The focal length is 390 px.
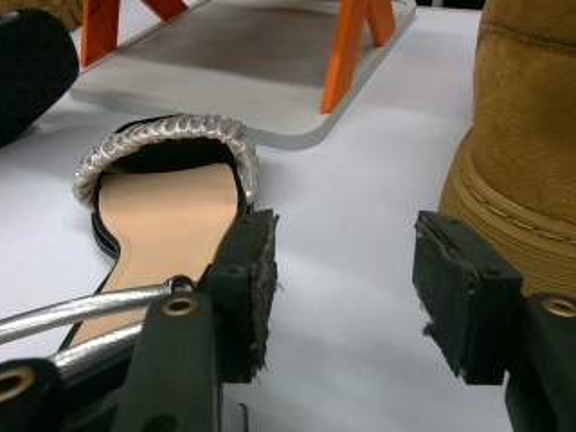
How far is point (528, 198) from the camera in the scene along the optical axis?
13.0 cm

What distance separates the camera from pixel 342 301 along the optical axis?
174 mm

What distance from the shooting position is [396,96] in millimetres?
285

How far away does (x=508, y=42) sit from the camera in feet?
0.407

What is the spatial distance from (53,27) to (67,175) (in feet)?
0.321

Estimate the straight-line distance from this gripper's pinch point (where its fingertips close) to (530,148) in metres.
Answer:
0.072

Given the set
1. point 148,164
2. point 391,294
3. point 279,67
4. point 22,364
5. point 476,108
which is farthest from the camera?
point 279,67

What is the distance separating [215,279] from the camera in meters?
0.072

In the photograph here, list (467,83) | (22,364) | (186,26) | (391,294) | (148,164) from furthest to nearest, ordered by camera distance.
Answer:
(186,26) > (467,83) > (148,164) > (391,294) > (22,364)

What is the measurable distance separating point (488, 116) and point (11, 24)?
0.277 m

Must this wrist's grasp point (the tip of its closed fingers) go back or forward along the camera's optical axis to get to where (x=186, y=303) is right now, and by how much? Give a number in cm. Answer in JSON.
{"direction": "back", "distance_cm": 4.0}

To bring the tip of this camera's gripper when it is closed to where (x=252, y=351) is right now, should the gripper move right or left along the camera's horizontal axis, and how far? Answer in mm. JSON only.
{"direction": "left", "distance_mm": 22}

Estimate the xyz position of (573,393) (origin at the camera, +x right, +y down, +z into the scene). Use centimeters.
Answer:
(3.7, 2.3, 4.8)

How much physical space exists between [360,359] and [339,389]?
1.5 centimetres

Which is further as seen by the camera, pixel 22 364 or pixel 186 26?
pixel 186 26

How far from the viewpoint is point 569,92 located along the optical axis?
11.1cm

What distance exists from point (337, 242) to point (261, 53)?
0.216 meters

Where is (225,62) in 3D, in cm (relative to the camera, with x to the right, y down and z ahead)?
(-5.2, -13.1, 33.7)

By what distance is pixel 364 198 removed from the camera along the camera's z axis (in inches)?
8.54

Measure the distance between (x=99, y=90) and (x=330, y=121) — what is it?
19.1cm

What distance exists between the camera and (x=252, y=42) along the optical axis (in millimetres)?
359

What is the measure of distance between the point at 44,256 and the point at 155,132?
0.301 feet

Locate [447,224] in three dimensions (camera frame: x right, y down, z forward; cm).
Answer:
(3.8, 0.2, 9.1)

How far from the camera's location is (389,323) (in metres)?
0.164

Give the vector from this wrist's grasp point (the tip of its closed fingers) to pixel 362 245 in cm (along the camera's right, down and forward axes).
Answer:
(2.2, 0.8, 8.3)

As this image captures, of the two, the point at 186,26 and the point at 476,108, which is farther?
the point at 186,26

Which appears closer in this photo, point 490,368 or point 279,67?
point 490,368
